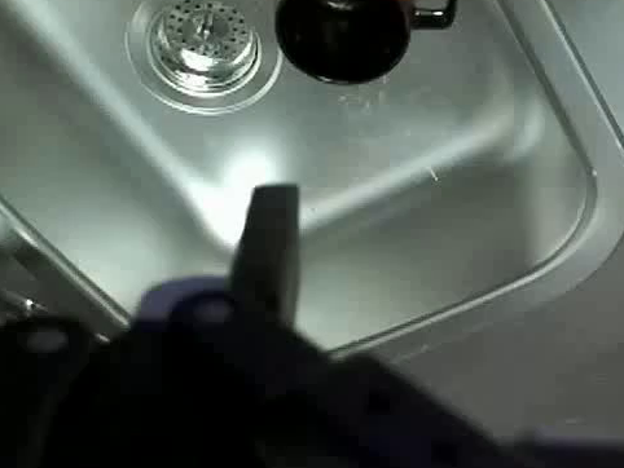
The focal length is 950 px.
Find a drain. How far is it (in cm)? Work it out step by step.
Position in the image: (201, 40)
Edge pixels: (180, 0), (226, 92)
Span in pixels = √((226 − 180)² + (92 − 0)²) = 103 px
Real span ≈ 8.3 cm
Distance = focal length × real span / span in pixels = 950 × 8.3 / 103 = 76.6 cm
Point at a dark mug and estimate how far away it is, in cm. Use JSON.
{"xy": [351, 14], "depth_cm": 59.8}
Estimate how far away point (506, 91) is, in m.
0.74
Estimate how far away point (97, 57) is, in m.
0.74
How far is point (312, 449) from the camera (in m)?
0.09
